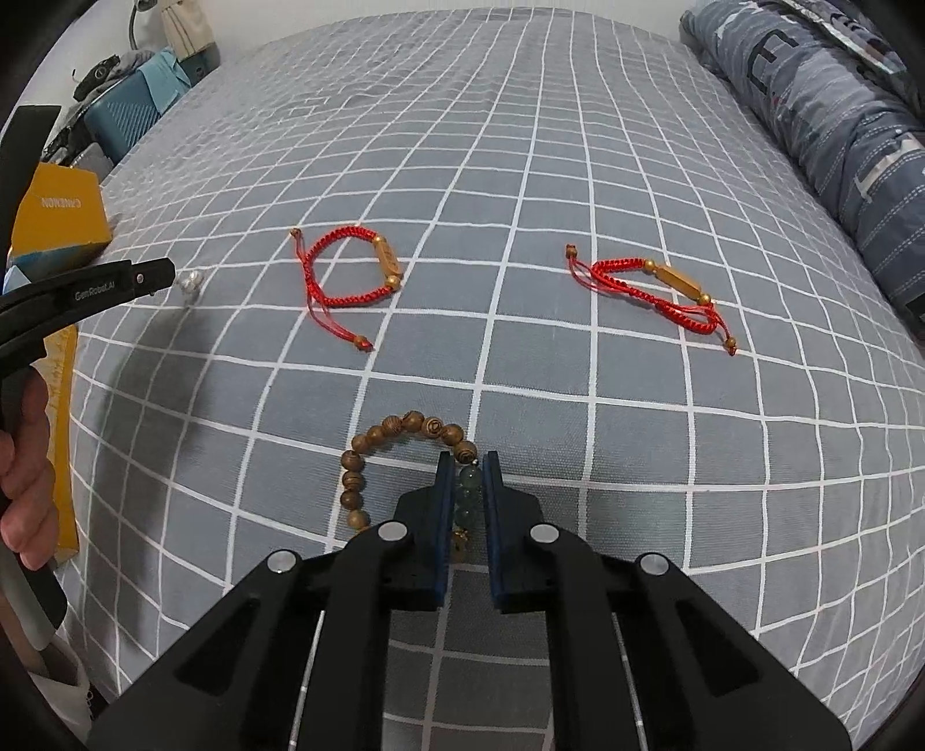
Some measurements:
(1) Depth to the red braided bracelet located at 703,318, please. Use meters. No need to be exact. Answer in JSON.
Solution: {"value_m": 0.16}
